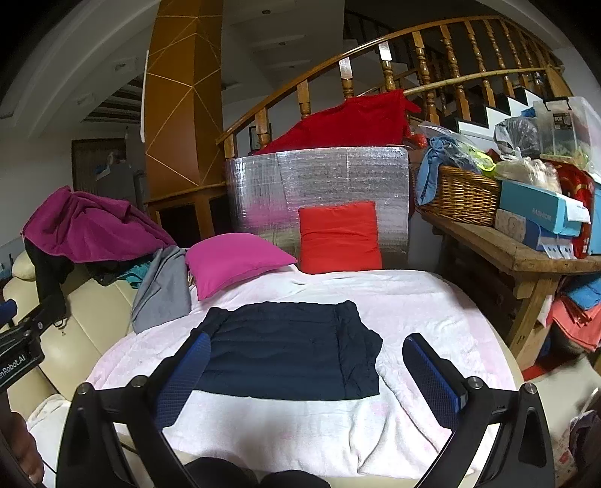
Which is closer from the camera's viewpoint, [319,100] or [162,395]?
[162,395]

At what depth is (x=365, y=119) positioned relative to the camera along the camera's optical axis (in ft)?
3.158

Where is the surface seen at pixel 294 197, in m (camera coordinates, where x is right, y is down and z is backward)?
(-0.055, -0.339, -1.161)

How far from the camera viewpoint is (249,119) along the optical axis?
1072 millimetres

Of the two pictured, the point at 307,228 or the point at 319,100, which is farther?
the point at 319,100

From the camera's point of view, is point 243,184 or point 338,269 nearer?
point 338,269

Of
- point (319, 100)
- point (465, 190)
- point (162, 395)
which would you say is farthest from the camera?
point (319, 100)

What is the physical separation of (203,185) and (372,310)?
0.948 m

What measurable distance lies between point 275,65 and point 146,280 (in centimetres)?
373.1

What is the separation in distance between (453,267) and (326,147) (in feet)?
3.065

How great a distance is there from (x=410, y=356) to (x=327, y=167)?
111.4cm

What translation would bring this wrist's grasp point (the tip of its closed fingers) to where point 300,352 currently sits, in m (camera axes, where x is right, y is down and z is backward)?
(-0.011, 0.158, -0.346)

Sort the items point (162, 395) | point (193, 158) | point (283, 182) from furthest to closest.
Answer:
point (283, 182), point (193, 158), point (162, 395)

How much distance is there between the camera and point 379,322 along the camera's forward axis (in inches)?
24.30

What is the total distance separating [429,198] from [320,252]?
0.524 m

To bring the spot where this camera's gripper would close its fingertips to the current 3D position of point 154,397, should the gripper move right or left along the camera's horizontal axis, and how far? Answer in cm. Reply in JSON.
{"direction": "left", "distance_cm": 5.3}

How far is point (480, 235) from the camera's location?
551 millimetres

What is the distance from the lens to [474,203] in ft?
2.128

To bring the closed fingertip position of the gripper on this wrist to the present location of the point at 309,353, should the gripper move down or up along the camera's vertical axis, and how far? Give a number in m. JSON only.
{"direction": "down", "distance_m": 0.159}

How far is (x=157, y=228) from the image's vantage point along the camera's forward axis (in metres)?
0.948

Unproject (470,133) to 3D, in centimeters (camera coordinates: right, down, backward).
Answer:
(95.2, -74.9, -91.3)

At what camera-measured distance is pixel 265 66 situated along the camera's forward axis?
2.595 m

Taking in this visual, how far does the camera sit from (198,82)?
821 millimetres

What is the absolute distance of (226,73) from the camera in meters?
2.480

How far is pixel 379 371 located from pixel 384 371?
0.041 ft

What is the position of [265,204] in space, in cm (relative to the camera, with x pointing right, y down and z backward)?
(-21.1, -31.3, -119.1)

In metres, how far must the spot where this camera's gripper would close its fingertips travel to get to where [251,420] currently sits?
0.373
